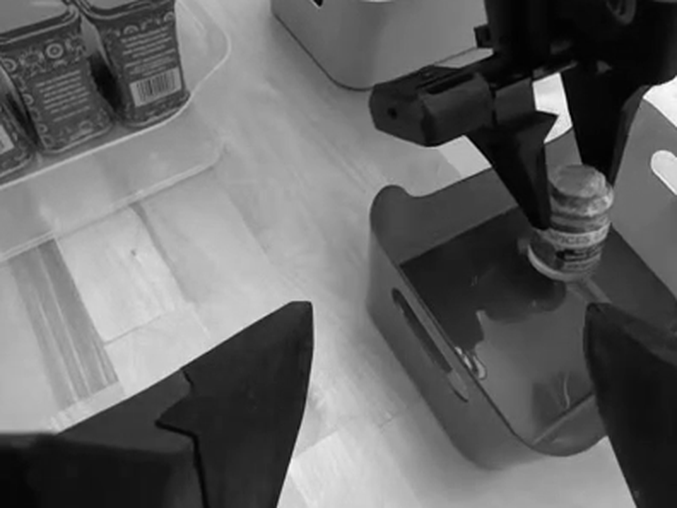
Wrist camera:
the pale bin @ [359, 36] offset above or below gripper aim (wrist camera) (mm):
46 up
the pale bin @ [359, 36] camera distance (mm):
357
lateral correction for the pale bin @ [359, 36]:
left
